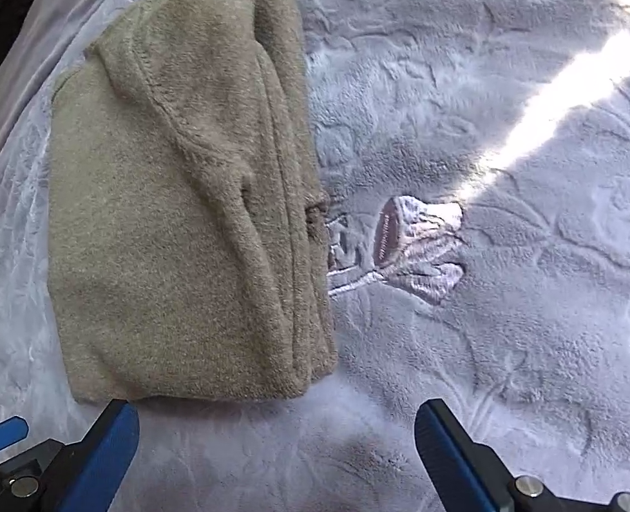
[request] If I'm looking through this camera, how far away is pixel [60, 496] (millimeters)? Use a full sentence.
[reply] Along the camera's viewing axis, pixel [60, 496] is 57 mm out.
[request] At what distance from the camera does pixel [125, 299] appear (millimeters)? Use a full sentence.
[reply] The range from the camera to pixel [125, 299] is 191 mm.
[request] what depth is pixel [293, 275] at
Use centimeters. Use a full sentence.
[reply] The range from the camera to pixel [293, 275] is 16.1 cm.
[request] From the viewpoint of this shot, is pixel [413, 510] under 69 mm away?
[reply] Nope
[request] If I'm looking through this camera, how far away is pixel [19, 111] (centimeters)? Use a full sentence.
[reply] In this image, the depth of pixel [19, 111] is roughly 47.7 cm.
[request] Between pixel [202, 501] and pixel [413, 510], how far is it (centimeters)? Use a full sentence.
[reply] The distance separating pixel [413, 510] and pixel [202, 501] is roughly 10.4 cm.
